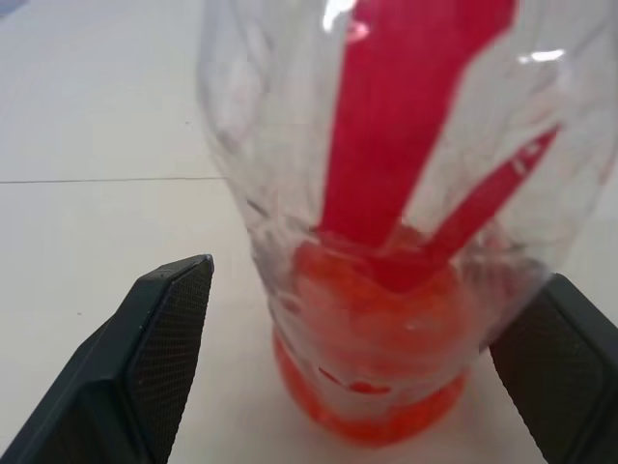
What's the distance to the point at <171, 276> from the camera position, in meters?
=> 0.077
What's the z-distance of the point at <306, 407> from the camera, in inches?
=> 4.0
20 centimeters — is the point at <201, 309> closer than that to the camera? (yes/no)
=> Yes.
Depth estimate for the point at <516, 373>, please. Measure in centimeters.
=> 8.0
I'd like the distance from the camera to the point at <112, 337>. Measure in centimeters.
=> 6.3
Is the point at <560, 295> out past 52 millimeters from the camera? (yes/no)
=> Yes.
